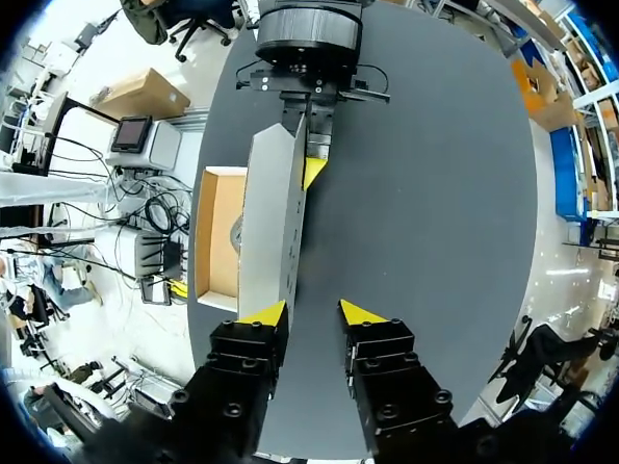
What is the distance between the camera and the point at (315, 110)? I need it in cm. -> Looks like 17.4 cm.
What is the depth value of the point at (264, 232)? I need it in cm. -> The point at (264, 232) sits about 15.3 cm away.
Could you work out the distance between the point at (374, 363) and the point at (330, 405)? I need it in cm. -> Best guess: 38.6 cm.
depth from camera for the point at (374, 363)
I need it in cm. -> I'd estimate 6.9 cm.
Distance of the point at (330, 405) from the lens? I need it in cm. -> Close to 32.7 cm.
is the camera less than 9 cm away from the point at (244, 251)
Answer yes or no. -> no
